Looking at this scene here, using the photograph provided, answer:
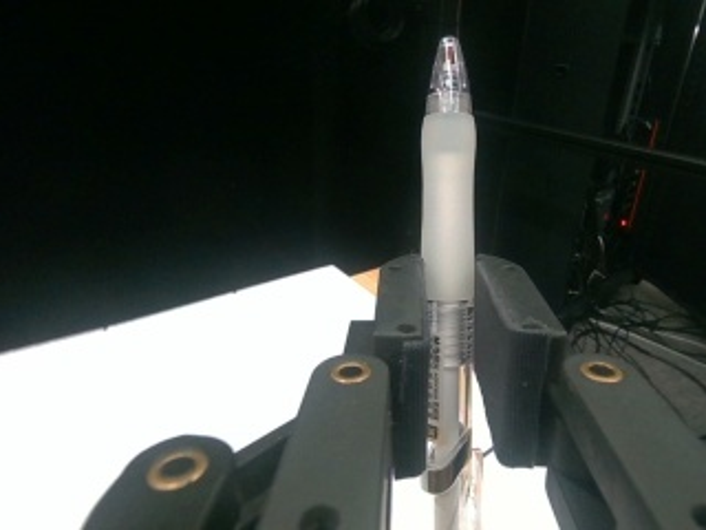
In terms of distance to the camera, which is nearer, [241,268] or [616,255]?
[241,268]

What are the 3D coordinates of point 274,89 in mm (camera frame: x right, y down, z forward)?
(-184, -420, 1167)

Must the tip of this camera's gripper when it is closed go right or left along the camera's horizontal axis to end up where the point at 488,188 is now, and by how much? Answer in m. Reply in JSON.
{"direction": "right", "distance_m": 0.430}

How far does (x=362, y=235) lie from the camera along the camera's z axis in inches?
56.90

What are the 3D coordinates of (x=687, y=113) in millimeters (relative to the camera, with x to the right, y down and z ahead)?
(1214, -550, 1626)

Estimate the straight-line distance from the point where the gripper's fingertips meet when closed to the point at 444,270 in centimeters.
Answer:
1.2

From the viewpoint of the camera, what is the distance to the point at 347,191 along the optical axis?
1369 mm

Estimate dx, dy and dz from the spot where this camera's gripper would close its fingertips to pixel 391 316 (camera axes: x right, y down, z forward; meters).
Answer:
(-0.013, 0.002, -0.030)

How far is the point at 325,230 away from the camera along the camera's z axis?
1365 mm

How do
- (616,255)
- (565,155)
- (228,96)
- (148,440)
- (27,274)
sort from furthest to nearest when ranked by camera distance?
(616,255), (565,155), (228,96), (27,274), (148,440)

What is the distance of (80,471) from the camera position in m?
0.33

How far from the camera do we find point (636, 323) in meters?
1.77

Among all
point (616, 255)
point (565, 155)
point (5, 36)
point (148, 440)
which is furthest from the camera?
point (616, 255)

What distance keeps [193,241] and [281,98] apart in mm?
403

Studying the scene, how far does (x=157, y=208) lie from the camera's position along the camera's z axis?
108.1 centimetres

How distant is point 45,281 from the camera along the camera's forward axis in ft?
3.25

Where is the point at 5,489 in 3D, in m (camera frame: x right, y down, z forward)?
(-0.212, 0.138, 0.314)

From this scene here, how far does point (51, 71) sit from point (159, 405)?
2.602ft

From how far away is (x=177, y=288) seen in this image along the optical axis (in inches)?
45.71

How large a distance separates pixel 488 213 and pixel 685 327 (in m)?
0.96

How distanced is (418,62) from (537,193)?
578 millimetres

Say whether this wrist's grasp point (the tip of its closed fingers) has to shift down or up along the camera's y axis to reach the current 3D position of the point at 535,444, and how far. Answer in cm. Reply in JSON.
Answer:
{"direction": "down", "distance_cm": 2.3}

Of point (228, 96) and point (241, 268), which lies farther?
point (241, 268)

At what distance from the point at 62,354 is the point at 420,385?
445 millimetres

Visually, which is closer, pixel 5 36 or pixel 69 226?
pixel 5 36

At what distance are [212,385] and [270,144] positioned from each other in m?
0.90

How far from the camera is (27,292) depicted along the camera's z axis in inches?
38.51
